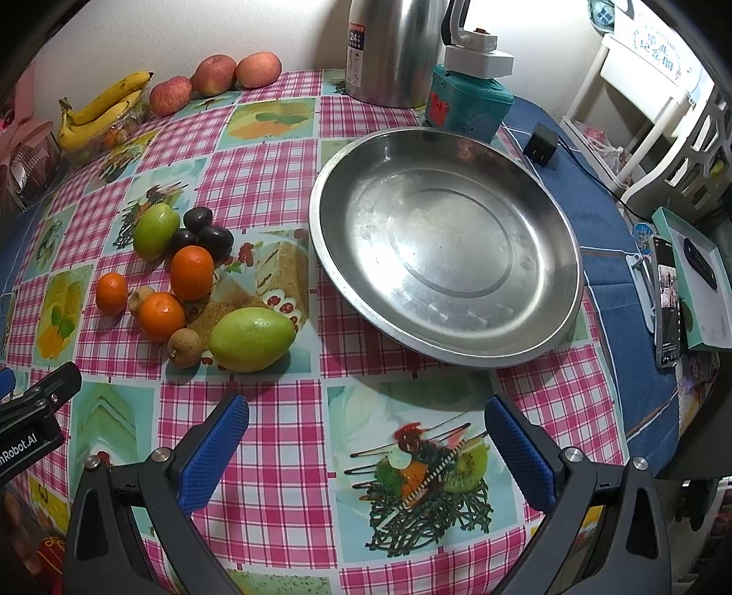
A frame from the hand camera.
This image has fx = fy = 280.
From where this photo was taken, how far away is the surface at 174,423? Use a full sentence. The range from the camera to the surface at 174,423 is 5.9 in.
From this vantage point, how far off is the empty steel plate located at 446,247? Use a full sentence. Looking through the camera, the empty steel plate located at 446,247 is about 8.6 in away.
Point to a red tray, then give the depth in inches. I can't find the red tray in this picture.
